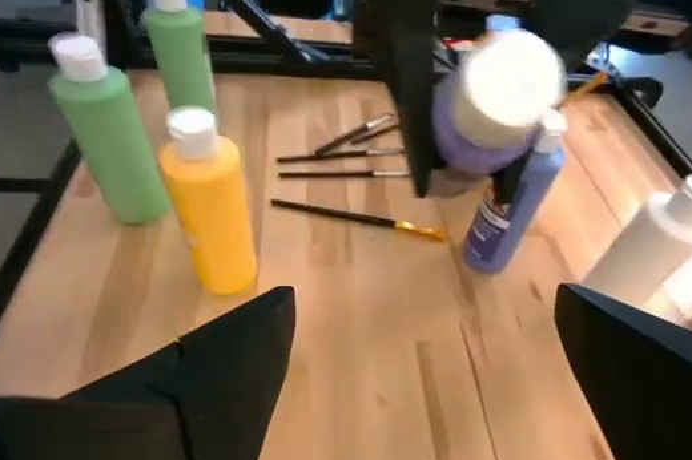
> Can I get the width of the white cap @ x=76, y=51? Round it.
0.03 m
